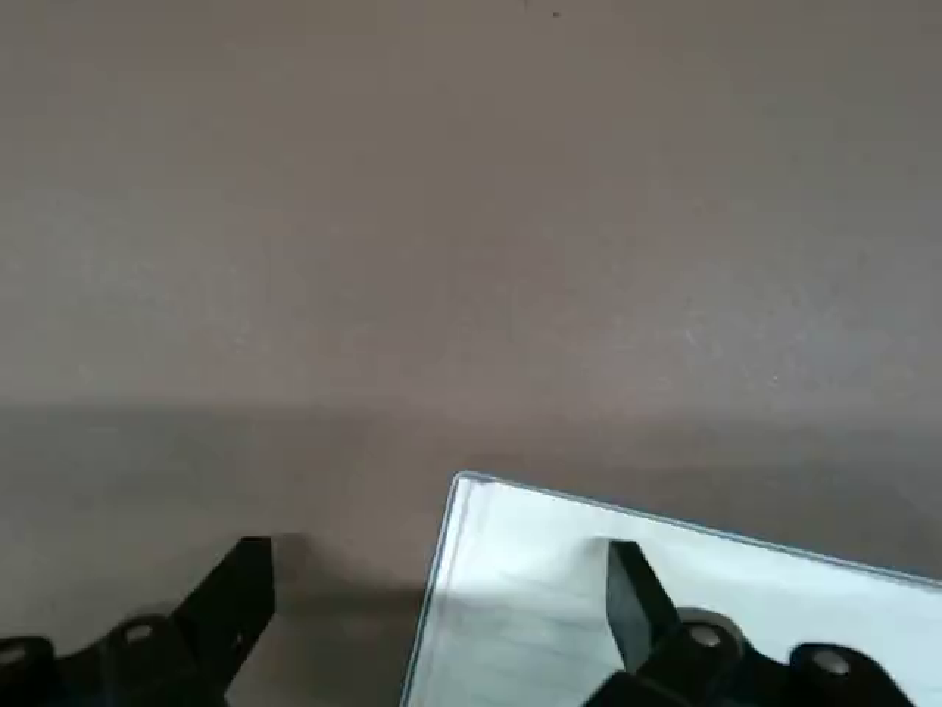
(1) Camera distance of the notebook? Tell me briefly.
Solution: Approximately 5.7 inches.
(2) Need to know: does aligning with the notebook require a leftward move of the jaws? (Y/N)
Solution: N
